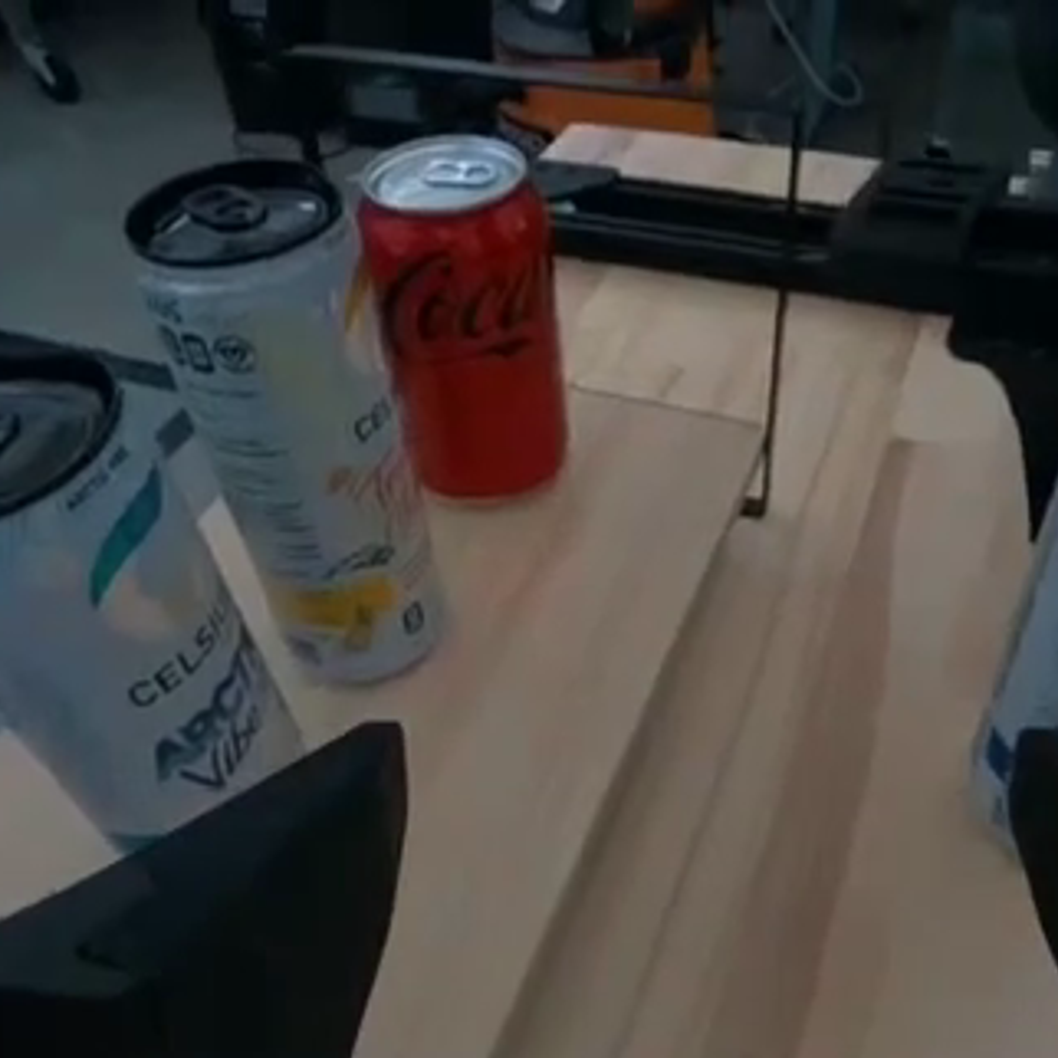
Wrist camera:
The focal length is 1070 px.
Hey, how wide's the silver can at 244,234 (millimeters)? roughly 50 mm
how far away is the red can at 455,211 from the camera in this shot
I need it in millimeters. That's 333 mm.
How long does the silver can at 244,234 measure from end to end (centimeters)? Roughly 15.7 cm at its longest.
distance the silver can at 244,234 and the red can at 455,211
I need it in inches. roughly 3.6 in
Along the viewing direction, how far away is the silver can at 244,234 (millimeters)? Approximately 256 mm.
